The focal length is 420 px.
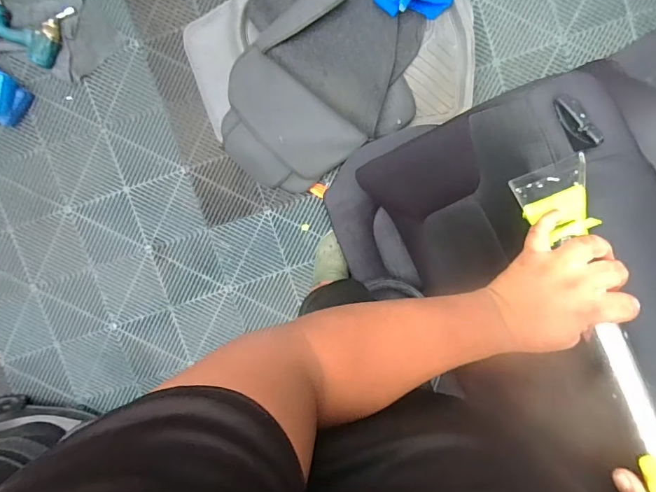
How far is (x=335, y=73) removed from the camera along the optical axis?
3.762 feet

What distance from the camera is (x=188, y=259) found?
1.349 m

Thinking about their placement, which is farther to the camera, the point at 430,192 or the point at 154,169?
the point at 154,169

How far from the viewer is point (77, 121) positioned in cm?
131.8

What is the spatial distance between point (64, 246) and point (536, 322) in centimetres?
140.3

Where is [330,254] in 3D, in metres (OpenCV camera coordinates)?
(0.010, 0.023, 1.279)

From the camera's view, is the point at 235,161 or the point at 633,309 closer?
the point at 633,309

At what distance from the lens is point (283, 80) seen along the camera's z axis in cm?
119.4

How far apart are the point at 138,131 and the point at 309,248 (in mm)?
642

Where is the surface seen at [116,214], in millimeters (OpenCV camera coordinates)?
(-656, -101, 1343)

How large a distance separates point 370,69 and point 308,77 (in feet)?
0.569

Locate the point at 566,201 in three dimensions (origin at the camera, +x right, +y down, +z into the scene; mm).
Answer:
(266, -50, 459)

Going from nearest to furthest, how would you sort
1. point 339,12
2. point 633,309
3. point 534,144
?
1. point 633,309
2. point 534,144
3. point 339,12

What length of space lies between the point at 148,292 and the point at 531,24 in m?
1.428

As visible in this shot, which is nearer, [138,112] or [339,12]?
[339,12]

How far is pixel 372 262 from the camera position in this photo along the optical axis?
1.238m

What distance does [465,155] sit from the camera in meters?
0.699

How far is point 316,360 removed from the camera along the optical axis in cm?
31.6

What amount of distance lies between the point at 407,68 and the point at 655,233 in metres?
0.849

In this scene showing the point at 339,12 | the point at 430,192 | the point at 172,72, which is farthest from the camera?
the point at 172,72

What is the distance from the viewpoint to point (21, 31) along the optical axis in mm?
1256

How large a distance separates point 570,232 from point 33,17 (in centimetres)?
154.4

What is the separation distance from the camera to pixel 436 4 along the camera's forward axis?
3.584 ft
